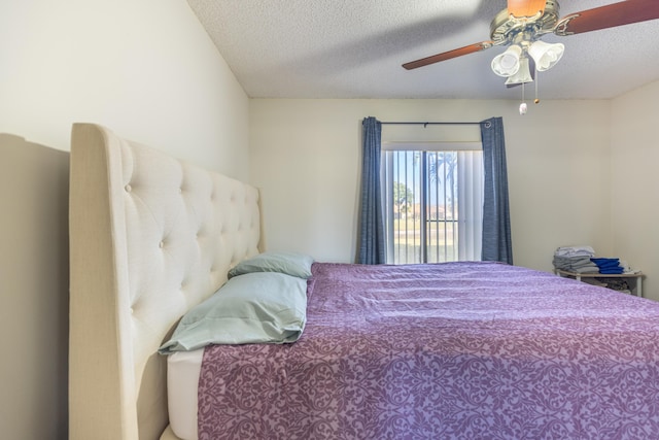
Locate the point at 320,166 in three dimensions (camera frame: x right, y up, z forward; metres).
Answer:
(-0.09, 0.54, 2.87)

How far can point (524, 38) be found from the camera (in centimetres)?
140

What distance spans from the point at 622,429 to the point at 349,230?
7.26 feet

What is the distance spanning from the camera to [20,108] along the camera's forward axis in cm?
63

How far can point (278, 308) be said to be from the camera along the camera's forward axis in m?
1.01

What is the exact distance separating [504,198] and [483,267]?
39.0 inches

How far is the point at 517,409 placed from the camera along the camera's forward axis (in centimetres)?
85

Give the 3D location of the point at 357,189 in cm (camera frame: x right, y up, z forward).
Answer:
(29, 31, 289)

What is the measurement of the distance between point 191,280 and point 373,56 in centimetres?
193

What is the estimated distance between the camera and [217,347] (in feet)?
2.83

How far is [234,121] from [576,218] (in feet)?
11.5

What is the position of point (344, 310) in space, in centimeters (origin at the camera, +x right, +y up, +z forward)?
(7, -39, 124)

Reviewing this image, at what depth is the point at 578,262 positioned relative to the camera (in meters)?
2.73

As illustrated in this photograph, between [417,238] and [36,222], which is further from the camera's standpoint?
[417,238]

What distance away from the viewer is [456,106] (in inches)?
114

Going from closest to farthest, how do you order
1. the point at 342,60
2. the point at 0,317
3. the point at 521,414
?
the point at 0,317 < the point at 521,414 < the point at 342,60

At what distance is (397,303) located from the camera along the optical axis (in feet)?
4.43

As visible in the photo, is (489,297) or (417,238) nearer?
(489,297)

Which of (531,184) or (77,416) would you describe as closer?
(77,416)

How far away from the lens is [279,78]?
2.41 meters

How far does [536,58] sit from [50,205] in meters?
2.05

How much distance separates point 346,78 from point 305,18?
2.68ft

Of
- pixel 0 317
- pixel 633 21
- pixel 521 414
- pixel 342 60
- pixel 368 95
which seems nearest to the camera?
pixel 0 317
